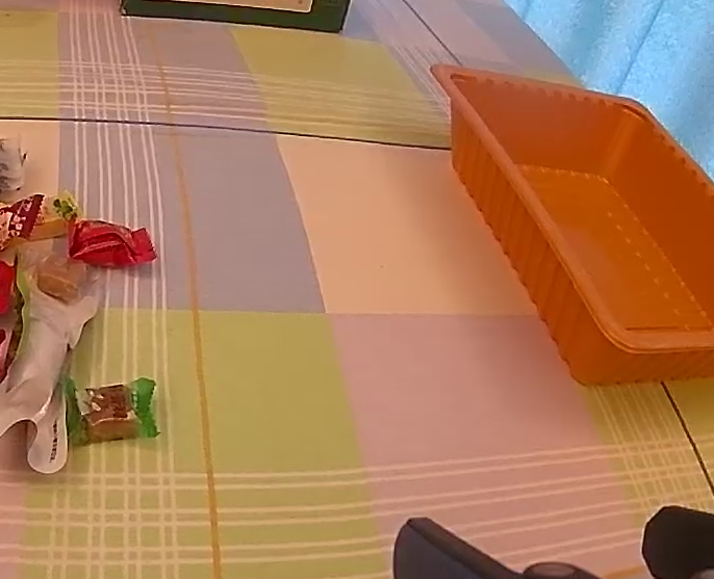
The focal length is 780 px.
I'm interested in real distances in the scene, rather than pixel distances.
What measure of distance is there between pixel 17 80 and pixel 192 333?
0.26 meters

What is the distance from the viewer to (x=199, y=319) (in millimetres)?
386

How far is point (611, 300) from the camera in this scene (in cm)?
51.0

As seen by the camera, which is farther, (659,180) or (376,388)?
(659,180)

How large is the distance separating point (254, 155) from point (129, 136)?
0.272ft

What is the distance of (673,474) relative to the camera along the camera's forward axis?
0.41m

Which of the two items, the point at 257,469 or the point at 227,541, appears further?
the point at 257,469

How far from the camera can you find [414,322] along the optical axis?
1.420ft

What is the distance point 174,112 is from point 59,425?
0.938 ft

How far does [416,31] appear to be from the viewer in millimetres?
750

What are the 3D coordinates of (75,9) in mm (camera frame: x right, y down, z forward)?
(-226, -242, 600)

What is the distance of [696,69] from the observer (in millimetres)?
1048

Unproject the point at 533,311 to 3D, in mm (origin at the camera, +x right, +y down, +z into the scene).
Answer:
(110, 12, 474)

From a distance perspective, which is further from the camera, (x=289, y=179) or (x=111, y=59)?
(x=111, y=59)

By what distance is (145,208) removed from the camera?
1.433ft

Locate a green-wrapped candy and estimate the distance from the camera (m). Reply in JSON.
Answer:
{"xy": [111, 410], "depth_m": 0.313}

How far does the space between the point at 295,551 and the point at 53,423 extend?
11.3 centimetres

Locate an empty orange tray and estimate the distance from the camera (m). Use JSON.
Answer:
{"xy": [627, 246], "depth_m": 0.568}

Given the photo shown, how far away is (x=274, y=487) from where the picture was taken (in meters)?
0.33
